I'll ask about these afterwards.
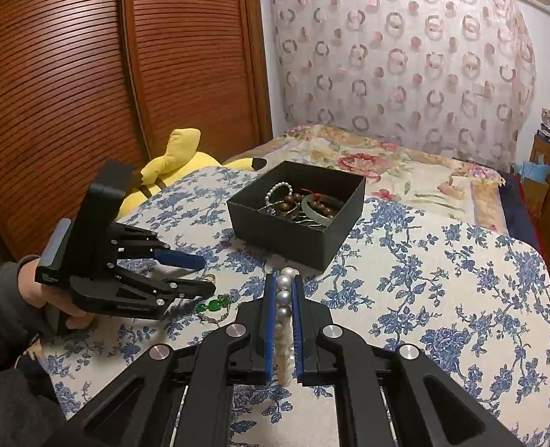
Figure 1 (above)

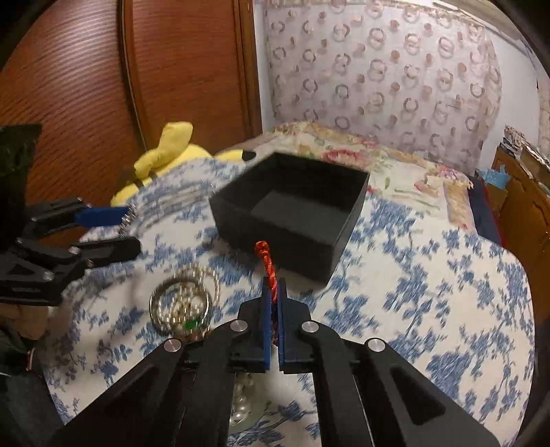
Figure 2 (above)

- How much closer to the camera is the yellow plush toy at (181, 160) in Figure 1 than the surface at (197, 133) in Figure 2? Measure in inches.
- 9.0 in.
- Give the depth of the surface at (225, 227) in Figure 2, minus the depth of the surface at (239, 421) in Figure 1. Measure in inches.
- 2.8 in.
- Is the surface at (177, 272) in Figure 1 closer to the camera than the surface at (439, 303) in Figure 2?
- No.
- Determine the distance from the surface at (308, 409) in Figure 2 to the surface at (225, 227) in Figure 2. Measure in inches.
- About 7.1 in.
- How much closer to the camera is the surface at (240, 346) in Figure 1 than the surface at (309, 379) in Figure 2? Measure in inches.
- 1.9 in.
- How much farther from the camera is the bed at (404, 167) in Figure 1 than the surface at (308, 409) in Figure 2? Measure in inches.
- 37.1 in.
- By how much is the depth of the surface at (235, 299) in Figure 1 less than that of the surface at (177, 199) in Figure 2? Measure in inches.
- 2.7 in.
